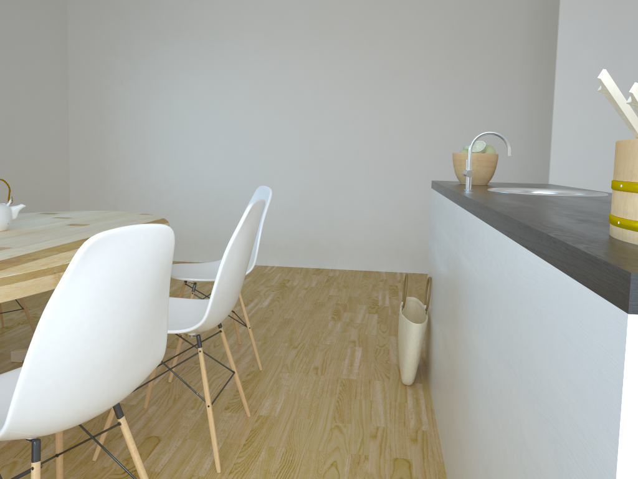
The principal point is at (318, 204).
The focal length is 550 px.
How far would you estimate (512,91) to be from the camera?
16.2ft

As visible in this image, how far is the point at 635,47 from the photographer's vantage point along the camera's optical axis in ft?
11.6

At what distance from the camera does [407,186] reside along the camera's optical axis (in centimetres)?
512

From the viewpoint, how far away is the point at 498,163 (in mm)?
5005

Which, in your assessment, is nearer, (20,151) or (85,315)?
(85,315)

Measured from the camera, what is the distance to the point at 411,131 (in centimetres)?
508

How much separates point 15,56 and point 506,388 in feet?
16.2

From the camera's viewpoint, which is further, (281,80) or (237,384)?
(281,80)

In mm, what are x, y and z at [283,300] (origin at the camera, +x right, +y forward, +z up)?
(-263, 4055, -707)

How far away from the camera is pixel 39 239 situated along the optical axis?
2026 mm

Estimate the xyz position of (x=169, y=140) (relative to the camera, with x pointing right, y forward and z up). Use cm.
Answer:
(-146, 537, 63)

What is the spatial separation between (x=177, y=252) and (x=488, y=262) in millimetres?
4583

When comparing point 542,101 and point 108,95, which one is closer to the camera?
point 542,101

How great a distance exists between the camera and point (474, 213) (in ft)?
4.80

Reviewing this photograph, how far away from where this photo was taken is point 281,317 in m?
3.64

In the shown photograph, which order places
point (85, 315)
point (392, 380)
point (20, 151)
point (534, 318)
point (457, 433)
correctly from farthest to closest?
point (20, 151) → point (392, 380) → point (457, 433) → point (85, 315) → point (534, 318)

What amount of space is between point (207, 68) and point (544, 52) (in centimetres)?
309

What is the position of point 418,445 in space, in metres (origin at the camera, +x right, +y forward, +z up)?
(0.37, 2.05, -0.89)

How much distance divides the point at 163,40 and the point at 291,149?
1622mm

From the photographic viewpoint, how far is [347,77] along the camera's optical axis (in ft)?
16.8

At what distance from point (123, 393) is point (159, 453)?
2.57 ft

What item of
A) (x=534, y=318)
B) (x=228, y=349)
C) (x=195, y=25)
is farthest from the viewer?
(x=195, y=25)

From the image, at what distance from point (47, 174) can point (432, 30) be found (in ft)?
12.5
